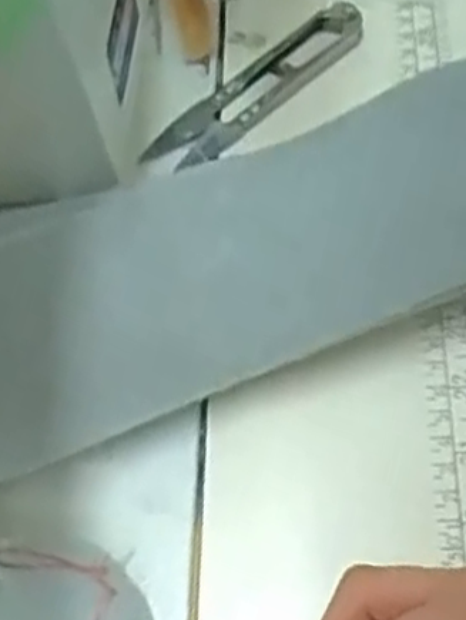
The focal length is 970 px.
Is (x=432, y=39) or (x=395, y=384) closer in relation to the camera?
(x=395, y=384)

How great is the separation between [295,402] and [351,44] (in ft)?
0.590

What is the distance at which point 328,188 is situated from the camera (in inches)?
13.19

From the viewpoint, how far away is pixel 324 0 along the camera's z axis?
0.452m

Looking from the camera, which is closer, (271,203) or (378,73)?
(271,203)

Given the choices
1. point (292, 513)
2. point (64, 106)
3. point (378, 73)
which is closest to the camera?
point (292, 513)

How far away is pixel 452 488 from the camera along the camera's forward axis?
0.315 m

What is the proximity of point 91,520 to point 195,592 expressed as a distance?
0.043m

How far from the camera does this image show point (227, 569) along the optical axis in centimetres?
30.6

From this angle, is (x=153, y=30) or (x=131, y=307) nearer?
(x=131, y=307)

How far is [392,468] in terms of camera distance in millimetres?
321

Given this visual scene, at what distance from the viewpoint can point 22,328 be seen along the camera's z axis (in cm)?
33.3

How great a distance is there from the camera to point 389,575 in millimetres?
269

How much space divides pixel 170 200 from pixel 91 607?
0.461ft

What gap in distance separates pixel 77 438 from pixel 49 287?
2.07 inches

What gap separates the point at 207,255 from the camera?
0.339 metres

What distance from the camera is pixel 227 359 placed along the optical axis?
33.7 cm

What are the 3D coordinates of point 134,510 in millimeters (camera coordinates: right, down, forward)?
(-33, 68, 323)

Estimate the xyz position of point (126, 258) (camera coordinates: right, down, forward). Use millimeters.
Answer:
(-37, -17, 340)

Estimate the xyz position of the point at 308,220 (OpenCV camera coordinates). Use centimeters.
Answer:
(2.6, -3.1, 33.6)

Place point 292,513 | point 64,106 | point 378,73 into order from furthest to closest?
point 378,73
point 64,106
point 292,513

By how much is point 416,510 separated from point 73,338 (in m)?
0.130

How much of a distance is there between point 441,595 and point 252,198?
0.150 meters
